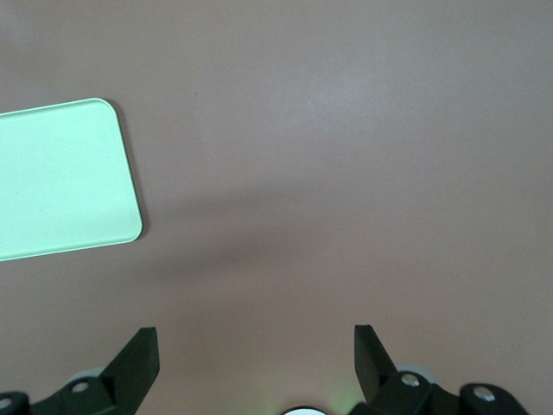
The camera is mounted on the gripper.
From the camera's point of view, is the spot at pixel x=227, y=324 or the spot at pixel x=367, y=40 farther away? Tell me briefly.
The spot at pixel x=227, y=324 is the farther one.
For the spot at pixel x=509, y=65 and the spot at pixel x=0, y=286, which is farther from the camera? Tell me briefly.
The spot at pixel x=0, y=286 is farther.
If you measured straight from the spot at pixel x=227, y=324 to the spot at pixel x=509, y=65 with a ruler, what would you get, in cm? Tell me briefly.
My estimate is 69.4 cm.
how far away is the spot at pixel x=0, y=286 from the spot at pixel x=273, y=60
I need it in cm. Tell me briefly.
Estimated: 69.2 cm.
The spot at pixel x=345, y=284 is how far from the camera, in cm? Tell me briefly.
Estimated at 64.6 cm.
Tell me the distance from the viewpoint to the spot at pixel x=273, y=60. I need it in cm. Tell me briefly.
That's 57.0 cm.
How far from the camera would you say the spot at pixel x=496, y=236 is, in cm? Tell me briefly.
The depth is 62.1 cm.
